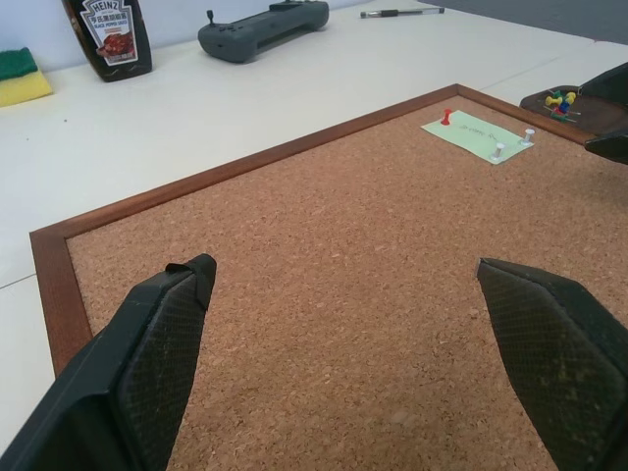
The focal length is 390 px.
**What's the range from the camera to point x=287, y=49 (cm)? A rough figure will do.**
I'd say 54 cm.

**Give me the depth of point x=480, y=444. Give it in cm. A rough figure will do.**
Maybe 14 cm.

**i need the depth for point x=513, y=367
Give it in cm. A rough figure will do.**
Maybe 9 cm.

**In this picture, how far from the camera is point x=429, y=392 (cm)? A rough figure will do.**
Roughly 15 cm.

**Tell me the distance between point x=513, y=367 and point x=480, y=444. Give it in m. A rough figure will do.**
The distance is about 0.07 m.

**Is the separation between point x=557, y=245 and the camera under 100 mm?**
no

